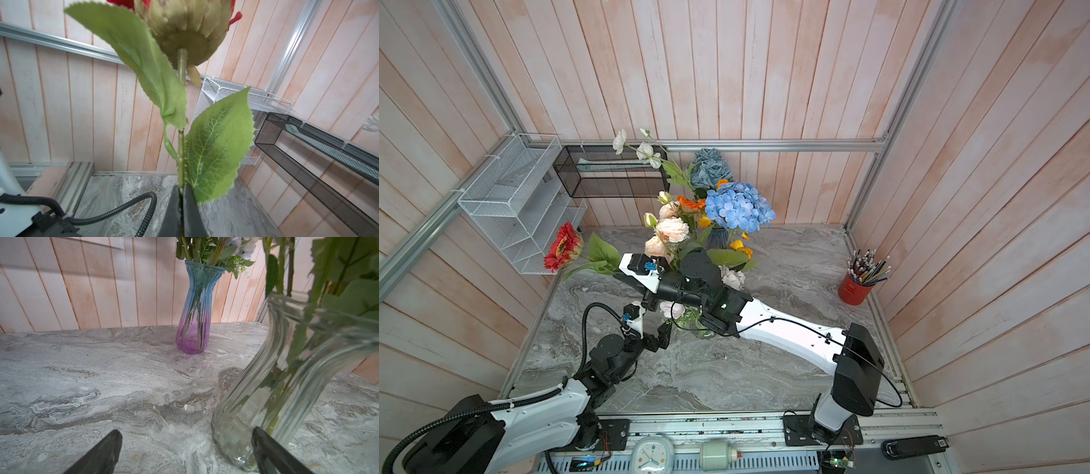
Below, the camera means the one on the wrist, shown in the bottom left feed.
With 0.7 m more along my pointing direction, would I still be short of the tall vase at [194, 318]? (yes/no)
no
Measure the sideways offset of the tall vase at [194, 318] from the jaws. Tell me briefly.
Roughly 0.022 m to the right for the tall vase at [194, 318].
